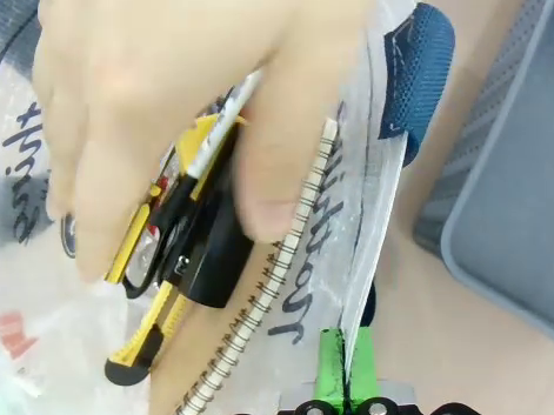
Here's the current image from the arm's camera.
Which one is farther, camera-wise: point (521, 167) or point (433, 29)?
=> point (521, 167)
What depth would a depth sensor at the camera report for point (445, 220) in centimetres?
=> 24.5 cm
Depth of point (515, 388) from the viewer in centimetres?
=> 35.2 cm
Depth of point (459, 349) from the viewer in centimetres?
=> 35.3 cm
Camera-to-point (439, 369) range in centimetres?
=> 35.2 cm
